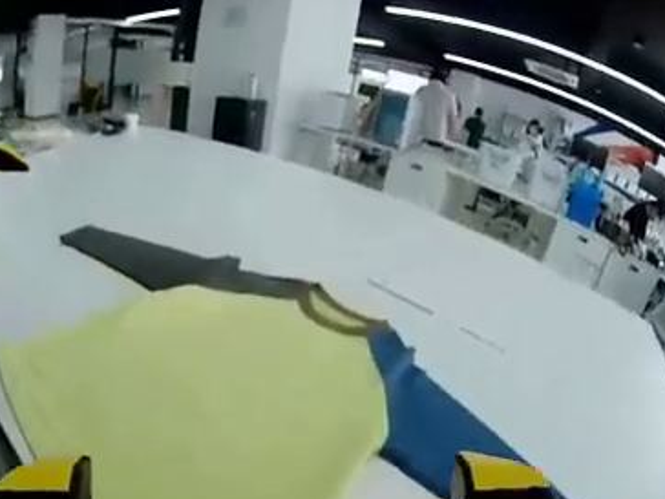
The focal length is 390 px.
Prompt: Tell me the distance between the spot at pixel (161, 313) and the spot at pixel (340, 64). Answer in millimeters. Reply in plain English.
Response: They're about 3432 millimeters apart.

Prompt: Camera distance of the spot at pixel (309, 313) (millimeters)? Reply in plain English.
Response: 531 millimeters, roughly.

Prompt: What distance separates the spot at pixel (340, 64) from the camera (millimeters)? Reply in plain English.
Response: Around 3345 millimeters.

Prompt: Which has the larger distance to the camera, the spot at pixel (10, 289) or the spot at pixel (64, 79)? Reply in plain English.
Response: The spot at pixel (64, 79) is deeper.

